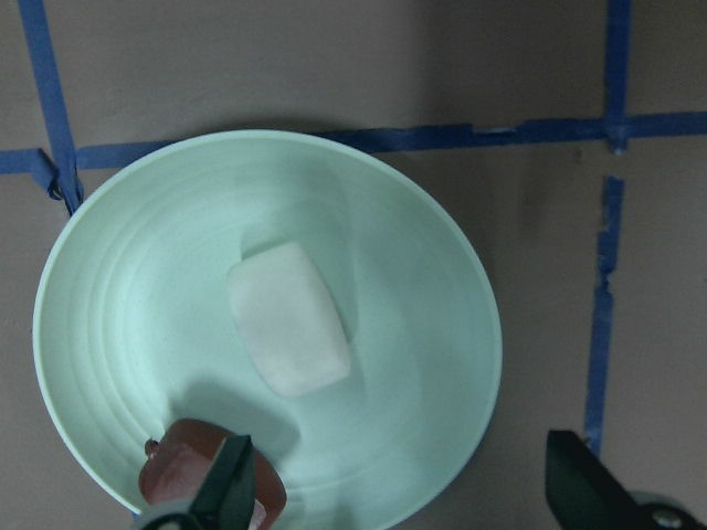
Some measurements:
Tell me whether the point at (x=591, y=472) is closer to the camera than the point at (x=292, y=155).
yes
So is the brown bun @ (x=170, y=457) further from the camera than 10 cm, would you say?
yes
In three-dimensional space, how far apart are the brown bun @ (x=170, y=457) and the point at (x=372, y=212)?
Best guess: 14 cm.
